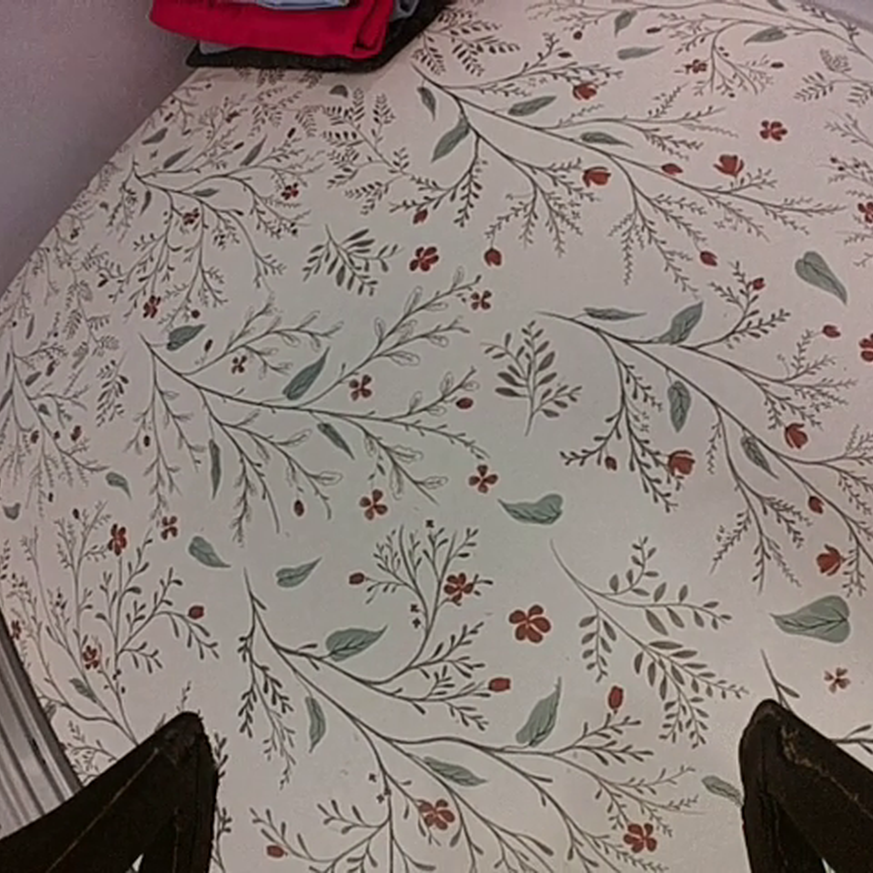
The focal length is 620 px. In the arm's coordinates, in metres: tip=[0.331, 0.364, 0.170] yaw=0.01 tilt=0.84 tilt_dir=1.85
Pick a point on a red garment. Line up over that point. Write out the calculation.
Red garment: pixel (350, 31)
Where the gripper would land: (588, 689)
Offset right in the picture: about -0.106 m
Offset up in the picture: about 0.394 m
Picture right, in the arm's axes = (cos(yaw), sin(yaw)) = (cos(0.01), sin(0.01)) = (1.000, 0.010)
Picture up, in the arm's axes = (-sin(yaw), cos(yaw)) = (-0.010, 1.000)
Move = offset right * picture right + offset up * picture up = -0.106 * (1.000, 0.010) + 0.394 * (-0.010, 1.000) = (-0.110, 0.393) m
Goal = tip + move = (0.331, 0.364) + (-0.110, 0.393) = (0.221, 0.757) m
Distance to move = sqrt((-0.110)^2 + 0.393^2) = 0.408 m
Already lined up (within 0.02 m)? 0.408 >= 0.02, so no
